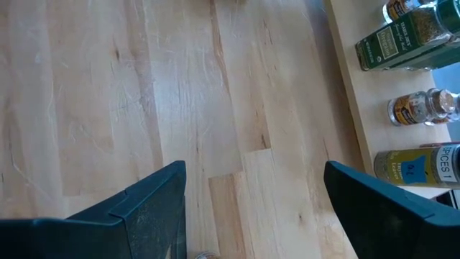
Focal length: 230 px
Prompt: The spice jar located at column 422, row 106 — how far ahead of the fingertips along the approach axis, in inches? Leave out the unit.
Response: 7.3

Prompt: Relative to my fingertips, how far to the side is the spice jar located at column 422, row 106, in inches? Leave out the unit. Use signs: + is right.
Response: 8.9

